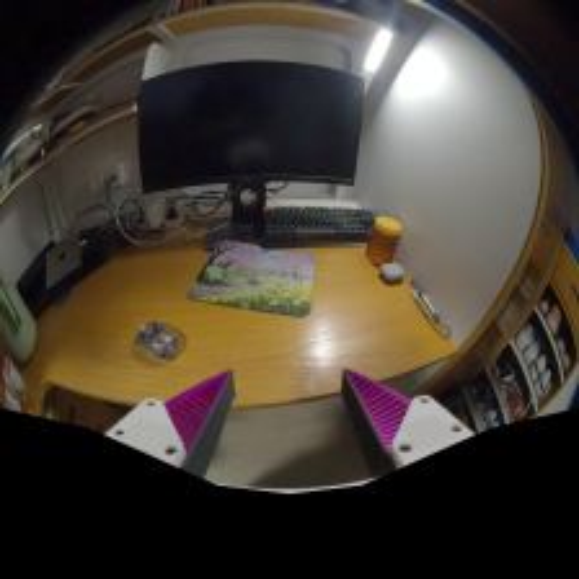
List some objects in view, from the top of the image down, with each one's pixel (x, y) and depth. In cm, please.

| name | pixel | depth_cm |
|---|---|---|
| black computer monitor | [226, 122] | 38.8 |
| black keyboard | [283, 226] | 59.3 |
| orange jar yellow lid | [386, 226] | 53.1 |
| floral mouse pad | [239, 275] | 51.2 |
| silver pen | [422, 295] | 49.6 |

